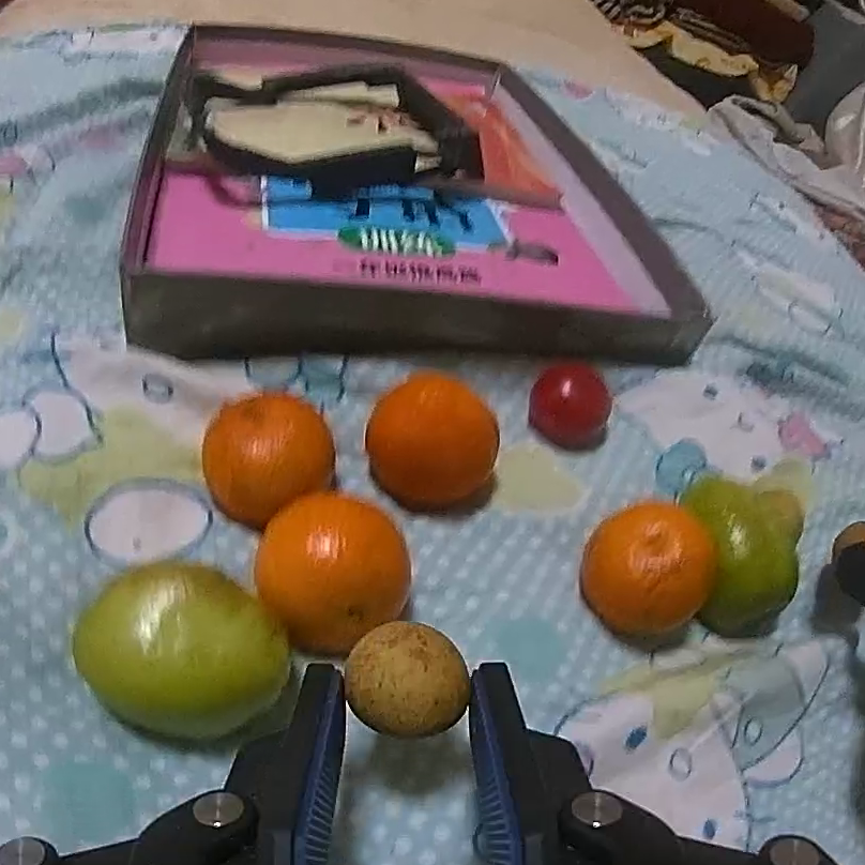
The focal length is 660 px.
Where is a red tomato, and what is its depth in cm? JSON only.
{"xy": [571, 405], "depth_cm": 21.7}
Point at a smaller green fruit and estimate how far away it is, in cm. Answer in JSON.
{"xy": [745, 552], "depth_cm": 19.2}
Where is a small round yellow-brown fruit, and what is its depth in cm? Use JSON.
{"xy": [405, 678], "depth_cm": 11.4}
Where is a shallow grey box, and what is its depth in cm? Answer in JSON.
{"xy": [419, 322], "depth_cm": 21.3}
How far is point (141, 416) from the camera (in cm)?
18.5
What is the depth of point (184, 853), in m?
0.07
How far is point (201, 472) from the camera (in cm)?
18.2
